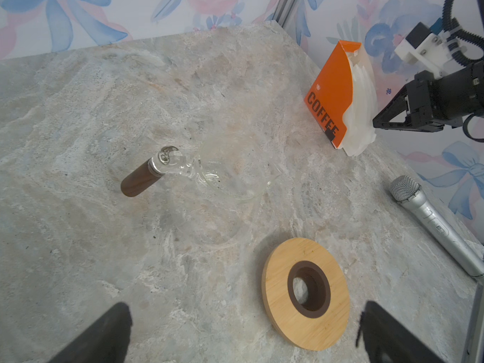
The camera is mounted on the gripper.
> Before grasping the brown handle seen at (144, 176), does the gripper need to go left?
Yes
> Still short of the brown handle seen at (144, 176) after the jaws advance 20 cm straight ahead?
No
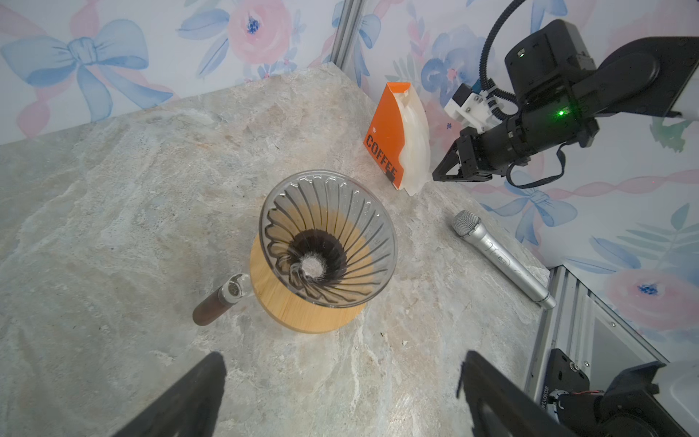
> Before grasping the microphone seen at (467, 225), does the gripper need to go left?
No
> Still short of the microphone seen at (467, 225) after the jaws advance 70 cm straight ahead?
No
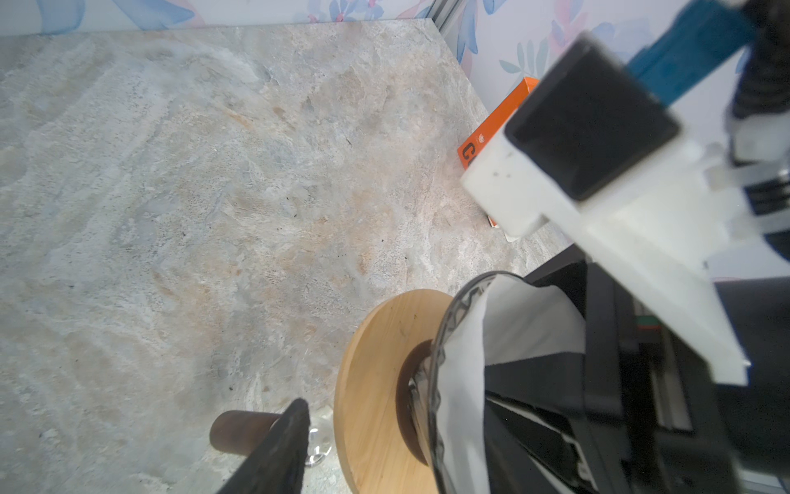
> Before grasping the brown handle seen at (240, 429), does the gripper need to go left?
Yes
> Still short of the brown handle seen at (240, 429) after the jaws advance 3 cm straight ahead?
Yes
